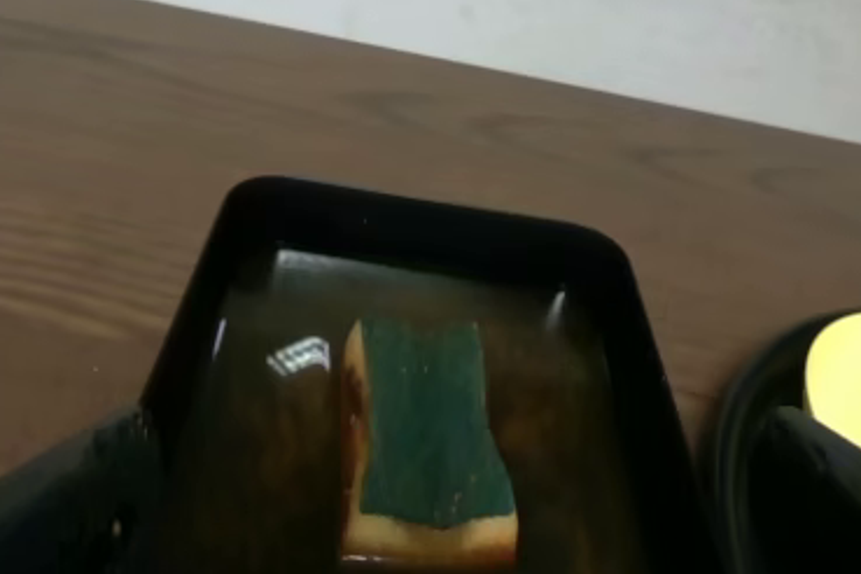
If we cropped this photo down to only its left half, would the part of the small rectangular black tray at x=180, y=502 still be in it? yes
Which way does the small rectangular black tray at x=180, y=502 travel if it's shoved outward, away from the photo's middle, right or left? left
